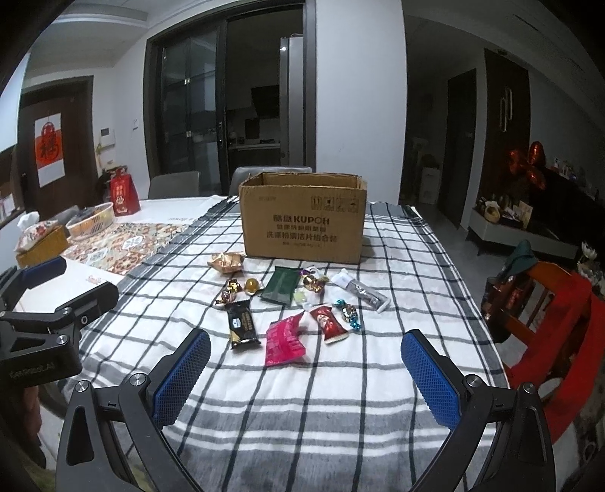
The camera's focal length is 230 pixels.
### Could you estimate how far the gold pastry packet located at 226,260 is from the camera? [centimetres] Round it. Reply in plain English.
The gold pastry packet located at 226,260 is at a depth of 41 centimetres.

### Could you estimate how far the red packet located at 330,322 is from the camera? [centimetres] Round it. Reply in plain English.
The red packet located at 330,322 is at a depth of 30 centimetres.

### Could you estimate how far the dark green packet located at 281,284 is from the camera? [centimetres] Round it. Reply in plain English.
The dark green packet located at 281,284 is at a depth of 39 centimetres.

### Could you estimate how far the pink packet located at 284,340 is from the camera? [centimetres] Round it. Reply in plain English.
The pink packet located at 284,340 is at a depth of 26 centimetres.

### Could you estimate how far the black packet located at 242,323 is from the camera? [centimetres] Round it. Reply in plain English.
The black packet located at 242,323 is at a depth of 31 centimetres.

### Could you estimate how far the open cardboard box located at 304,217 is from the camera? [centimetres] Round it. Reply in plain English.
The open cardboard box located at 304,217 is at a depth of 42 centimetres.

